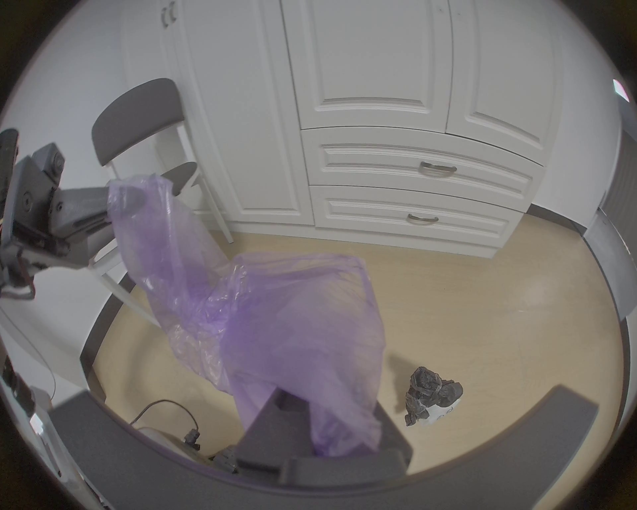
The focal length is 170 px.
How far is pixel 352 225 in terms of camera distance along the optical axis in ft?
2.123

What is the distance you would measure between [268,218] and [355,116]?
52.3 centimetres

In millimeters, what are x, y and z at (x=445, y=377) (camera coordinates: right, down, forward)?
(346, 331, 338)

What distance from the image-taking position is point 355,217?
618 mm

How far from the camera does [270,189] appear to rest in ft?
2.017

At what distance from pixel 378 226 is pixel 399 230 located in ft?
0.269

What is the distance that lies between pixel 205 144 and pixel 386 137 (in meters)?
0.636

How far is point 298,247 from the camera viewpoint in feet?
2.449

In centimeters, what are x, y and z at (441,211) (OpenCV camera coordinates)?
(41.5, -14.8, 49.4)

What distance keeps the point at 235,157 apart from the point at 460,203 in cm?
78.8

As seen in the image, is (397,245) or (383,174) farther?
(397,245)

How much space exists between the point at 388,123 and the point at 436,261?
0.523 m

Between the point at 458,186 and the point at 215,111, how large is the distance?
0.813 metres

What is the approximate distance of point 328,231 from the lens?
2.331 feet

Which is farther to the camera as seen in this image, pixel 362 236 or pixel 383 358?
pixel 362 236

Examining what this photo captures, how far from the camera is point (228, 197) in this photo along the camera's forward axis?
0.691 m

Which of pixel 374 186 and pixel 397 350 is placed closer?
pixel 397 350

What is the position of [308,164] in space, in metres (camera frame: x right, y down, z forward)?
(-0.032, -0.289, 0.506)

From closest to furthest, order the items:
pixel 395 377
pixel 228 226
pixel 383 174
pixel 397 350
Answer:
pixel 395 377 → pixel 397 350 → pixel 383 174 → pixel 228 226

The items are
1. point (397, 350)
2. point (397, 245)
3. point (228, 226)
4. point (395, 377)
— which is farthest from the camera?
point (228, 226)

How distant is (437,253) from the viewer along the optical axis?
626mm

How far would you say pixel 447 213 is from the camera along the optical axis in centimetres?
49.3

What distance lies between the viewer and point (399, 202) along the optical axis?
0.521 meters
